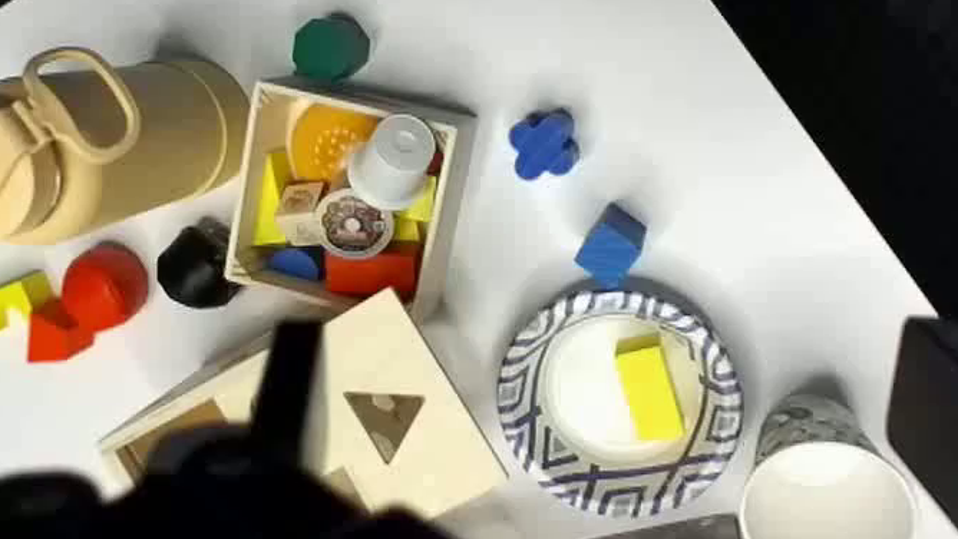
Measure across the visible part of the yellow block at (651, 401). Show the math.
Actual size ≈ 6.9 cm
Edge pixels: (634, 337), (662, 442)
Apparent size = √((662 − 634)² + (442 − 337)²) = 109 px
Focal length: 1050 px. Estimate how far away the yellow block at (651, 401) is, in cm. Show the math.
Depth = focal length × actual size ÷ apparent size = 1050 × 6.9 ÷ 109 = 66.5 cm
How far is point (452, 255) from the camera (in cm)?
70.4
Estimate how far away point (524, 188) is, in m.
0.682
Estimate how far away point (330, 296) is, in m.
0.683
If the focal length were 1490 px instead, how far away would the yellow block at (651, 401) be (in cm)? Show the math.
Depth = focal length × actual size ÷ apparent size = 1490 × 6.9 ÷ 109 = 94.3 cm
